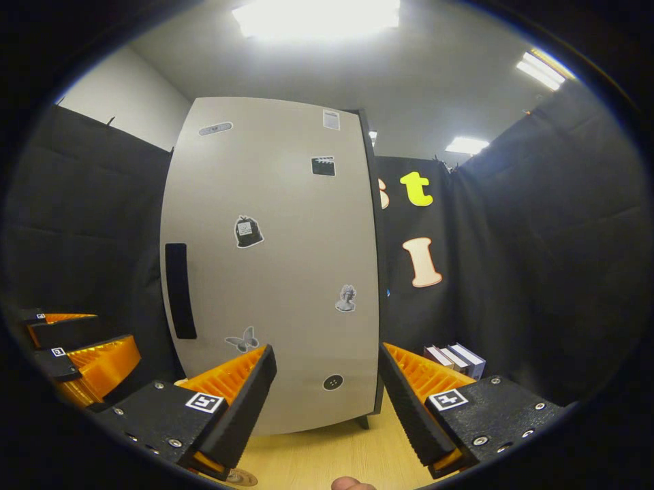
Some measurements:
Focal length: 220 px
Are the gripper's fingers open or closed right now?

Open

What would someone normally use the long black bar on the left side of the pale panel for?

It looks like a handle, which is normally used for pulling something open.

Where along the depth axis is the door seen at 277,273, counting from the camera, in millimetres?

234 mm

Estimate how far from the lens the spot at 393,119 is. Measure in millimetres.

1997 mm

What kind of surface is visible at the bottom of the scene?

A light wood-look surface

